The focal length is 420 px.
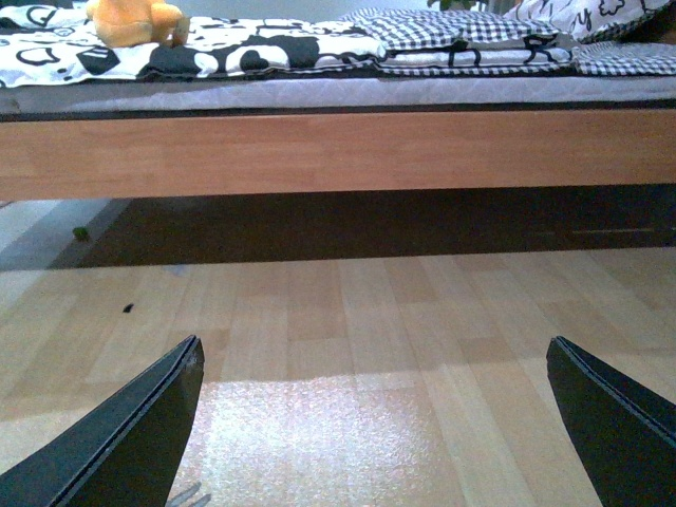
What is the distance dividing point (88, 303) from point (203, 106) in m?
0.549

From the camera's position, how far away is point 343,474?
2.087 ft

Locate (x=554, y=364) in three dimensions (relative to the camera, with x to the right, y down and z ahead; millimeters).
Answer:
(51, 25, 99)

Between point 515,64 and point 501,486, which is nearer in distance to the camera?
point 501,486

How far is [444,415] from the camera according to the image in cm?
73.9

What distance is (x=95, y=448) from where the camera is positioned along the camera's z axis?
0.067m

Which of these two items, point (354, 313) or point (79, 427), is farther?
point (354, 313)

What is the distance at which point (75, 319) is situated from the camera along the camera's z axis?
37.36 inches

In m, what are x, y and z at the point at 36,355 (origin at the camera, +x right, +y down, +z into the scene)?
(-0.619, 0.199, 0.853)

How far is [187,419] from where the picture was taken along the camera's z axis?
9.1 centimetres

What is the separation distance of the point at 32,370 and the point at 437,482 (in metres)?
0.785

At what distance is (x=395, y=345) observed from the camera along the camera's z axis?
2.958 feet

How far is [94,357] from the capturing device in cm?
85.1

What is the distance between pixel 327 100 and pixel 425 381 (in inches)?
23.35

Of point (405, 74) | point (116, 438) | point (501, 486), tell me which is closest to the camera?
point (116, 438)

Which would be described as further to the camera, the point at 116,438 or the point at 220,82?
the point at 220,82

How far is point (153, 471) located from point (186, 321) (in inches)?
36.72

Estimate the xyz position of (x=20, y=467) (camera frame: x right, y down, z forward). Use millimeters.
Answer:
(-49, 32, 64)

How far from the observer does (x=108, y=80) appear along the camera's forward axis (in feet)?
2.652

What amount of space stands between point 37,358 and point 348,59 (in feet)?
2.869

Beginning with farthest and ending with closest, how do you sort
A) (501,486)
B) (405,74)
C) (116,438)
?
(405,74) → (501,486) → (116,438)

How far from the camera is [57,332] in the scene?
91.2 centimetres
